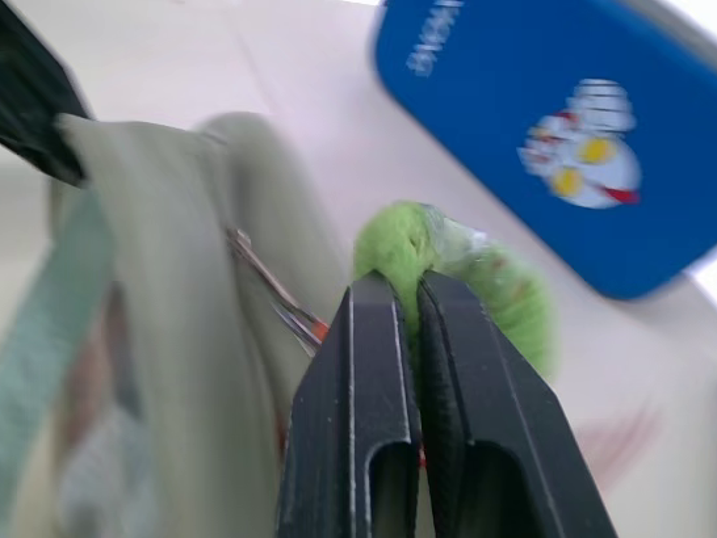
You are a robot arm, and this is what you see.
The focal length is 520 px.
**How much farther into the scene does pixel <143, 125> lie than the fuzzy green charm at <510, 302> (cm)? Leave out the unit.**
5.1

**Can you tell how far pixel <420, 330> is from the camera (cm)? Leave out the unit.**
8.1

**What distance is there between pixel <427, 366> and the fuzzy green charm at <510, 302> (cm)? Leave out the unit.**
4.1

**Distance of pixel <427, 366> from the lens (cm)? Leave out the unit.**
7.5

**What's the depth to pixel <338, 319> (cm)? Leave out the unit.**
7.6

